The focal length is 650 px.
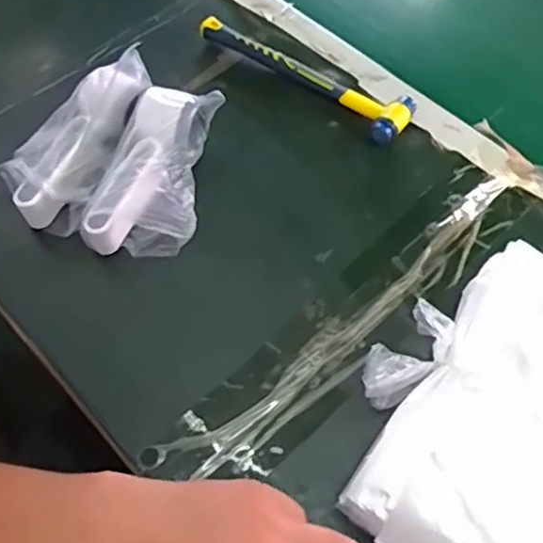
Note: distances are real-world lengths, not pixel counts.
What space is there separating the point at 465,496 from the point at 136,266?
314 millimetres

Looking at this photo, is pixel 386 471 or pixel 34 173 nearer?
pixel 386 471

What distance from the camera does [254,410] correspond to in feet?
1.629

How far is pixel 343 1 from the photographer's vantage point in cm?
82.5

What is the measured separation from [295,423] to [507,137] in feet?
1.208

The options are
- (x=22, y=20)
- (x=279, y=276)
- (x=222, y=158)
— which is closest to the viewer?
(x=279, y=276)

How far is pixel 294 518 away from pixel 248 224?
0.295 metres

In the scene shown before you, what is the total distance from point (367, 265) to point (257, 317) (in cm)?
10.8

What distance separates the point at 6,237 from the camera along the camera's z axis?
0.569m

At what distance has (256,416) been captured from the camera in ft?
1.620

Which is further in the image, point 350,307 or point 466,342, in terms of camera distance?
point 350,307

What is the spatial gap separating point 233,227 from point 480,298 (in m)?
0.219

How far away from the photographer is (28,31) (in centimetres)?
74.8

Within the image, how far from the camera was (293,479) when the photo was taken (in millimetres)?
467

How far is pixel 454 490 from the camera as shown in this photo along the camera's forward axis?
0.427 meters

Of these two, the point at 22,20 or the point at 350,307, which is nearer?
the point at 350,307

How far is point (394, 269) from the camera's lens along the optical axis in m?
0.559

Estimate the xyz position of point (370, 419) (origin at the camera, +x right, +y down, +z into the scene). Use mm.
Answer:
(73, 109, 484)

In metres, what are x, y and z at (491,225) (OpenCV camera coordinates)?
(0.192, -0.041, 0.563)

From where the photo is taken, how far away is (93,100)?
576mm

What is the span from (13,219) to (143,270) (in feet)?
0.421

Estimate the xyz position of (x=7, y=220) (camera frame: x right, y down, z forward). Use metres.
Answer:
(-0.235, -0.046, 0.572)

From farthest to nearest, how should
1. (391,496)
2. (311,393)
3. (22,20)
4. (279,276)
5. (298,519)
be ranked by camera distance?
(22,20)
(279,276)
(311,393)
(391,496)
(298,519)
